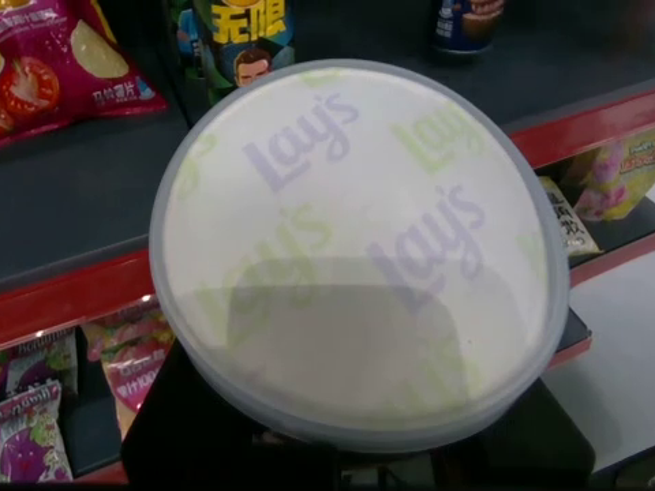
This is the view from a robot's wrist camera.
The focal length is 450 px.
the spot at (583, 254) distance from viewpoint - 842 mm
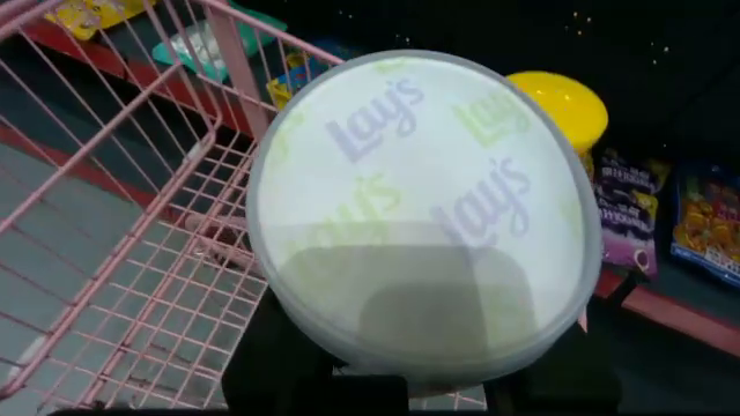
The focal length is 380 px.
the spot at (361, 35) distance from viewpoint - 717 mm
